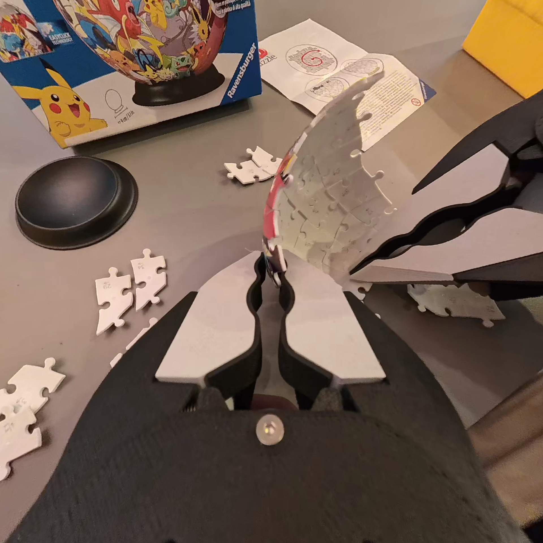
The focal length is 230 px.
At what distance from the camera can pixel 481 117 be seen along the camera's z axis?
10.31 inches

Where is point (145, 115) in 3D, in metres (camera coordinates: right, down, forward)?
(-0.112, -0.139, 0.203)

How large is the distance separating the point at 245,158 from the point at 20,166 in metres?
0.196

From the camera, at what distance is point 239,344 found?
0.072 metres

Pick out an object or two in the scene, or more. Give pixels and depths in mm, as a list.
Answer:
- puzzle box (132,64): 177 mm
- paper leaflet (338,64): 284 mm
- yellow box (505,44): 272 mm
- black round stand (76,202): 175 mm
- grey table (191,211): 193 mm
- curved shell (323,205): 165 mm

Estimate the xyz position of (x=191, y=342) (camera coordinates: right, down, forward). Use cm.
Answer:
(-2.5, 2.3, 7.3)

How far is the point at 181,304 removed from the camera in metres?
0.088

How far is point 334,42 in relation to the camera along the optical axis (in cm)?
30.3

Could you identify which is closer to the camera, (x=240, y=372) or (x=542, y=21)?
(x=240, y=372)

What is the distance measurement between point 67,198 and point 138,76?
0.369 feet

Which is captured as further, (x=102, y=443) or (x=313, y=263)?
(x=313, y=263)

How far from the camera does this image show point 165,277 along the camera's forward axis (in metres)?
0.168

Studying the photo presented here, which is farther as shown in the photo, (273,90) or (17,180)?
(273,90)

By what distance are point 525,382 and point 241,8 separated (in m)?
0.353

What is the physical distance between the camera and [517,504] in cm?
12.9

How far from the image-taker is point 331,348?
0.232 ft

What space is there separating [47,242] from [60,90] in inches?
4.47

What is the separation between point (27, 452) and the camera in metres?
0.125
